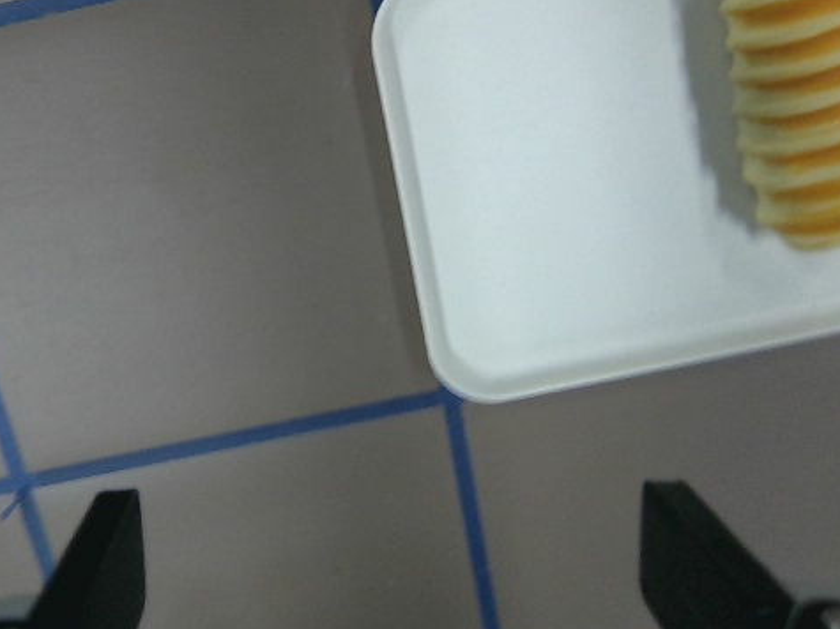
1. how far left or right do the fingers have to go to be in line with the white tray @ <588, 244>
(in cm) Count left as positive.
-12.0
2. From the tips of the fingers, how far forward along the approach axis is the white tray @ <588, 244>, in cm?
25.8
